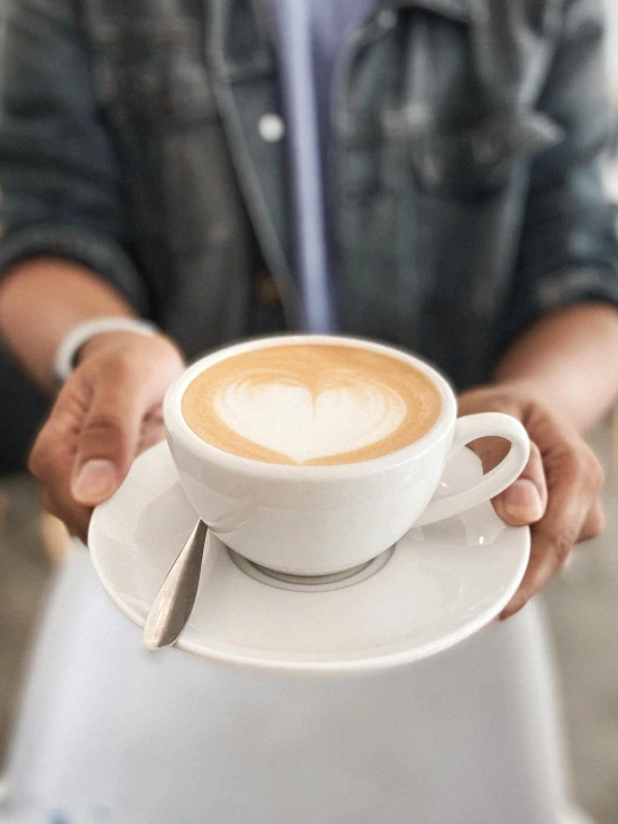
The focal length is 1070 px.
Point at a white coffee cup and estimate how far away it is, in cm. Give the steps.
Pixel: (331, 493)
Endpoints: (184, 490), (525, 463)
Apparent size = sqrt((525 - 184)^2 + (490 - 463)^2) = 342 px
Actual size ≈ 11.7 cm
Depth = focal length * actual size / apparent size = 1070 * 11.7 / 342 = 36.6 cm
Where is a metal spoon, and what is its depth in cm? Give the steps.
Pixel: (176, 593)
Endpoints: (153, 651), (204, 523)
Apparent size = sqrt((204 - 153)^2 + (651 - 523)^2) = 138 px
Actual size ≈ 4.6 cm
Depth = focal length * actual size / apparent size = 1070 * 4.6 / 138 = 35.7 cm
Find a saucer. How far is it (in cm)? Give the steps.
Pixel: (322, 613)
Endpoints: (95, 563), (510, 597)
Apparent size = sqrt((510 - 95)^2 + (597 - 563)^2) = 416 px
Actual size ≈ 14.6 cm
Depth = focal length * actual size / apparent size = 1070 * 14.6 / 416 = 37.6 cm
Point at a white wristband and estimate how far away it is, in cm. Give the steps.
Pixel: (87, 335)
Endpoints: (54, 359), (144, 320)
Apparent size = sqrt((144 - 54)^2 + (359 - 320)^2) = 98 px
Actual size ≈ 5.2 cm
Depth = focal length * actual size / apparent size = 1070 * 5.2 / 98 = 56.8 cm
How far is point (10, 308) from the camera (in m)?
0.640
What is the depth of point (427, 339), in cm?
72.2
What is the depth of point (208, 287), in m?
0.692
